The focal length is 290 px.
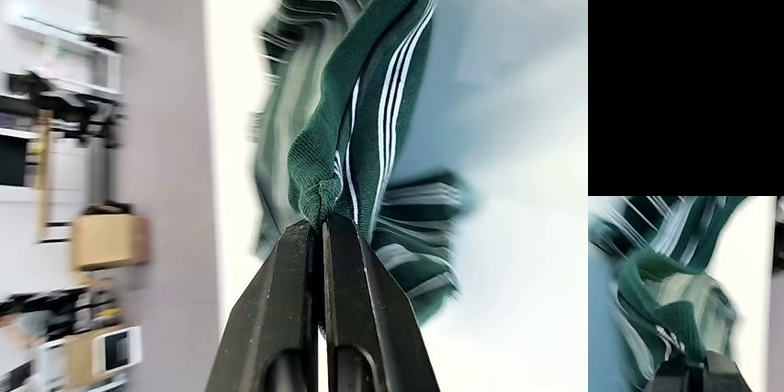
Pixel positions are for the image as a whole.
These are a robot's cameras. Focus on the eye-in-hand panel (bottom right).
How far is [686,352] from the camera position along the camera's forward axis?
88mm

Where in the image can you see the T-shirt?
(680, 284)

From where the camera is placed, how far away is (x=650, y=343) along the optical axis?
4.19 inches

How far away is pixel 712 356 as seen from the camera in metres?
0.08

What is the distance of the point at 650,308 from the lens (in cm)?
10.4
